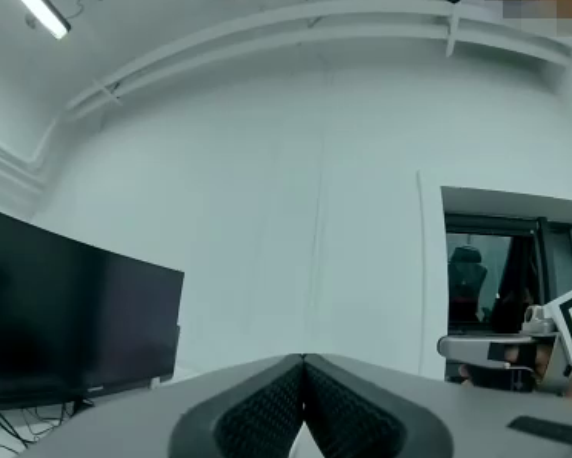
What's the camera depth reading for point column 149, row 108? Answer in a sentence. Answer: From the lens, point column 149, row 108 is about 211 cm away.
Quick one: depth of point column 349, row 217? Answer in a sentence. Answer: Point column 349, row 217 lies at roughly 111 cm from the camera.
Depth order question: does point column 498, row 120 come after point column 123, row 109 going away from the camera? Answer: nope
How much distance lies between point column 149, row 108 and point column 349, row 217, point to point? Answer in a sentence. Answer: The actual distance between point column 149, row 108 and point column 349, row 217 is close to 232 cm.
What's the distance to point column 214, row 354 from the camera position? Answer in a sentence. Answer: The depth of point column 214, row 354 is 108 cm.
